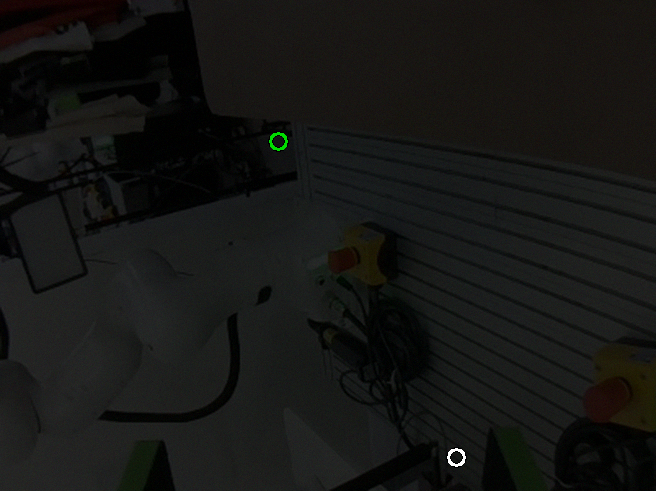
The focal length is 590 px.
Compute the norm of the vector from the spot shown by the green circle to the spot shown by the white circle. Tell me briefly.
They're about 2267 mm apart.
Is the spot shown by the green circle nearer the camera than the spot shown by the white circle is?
Nope.
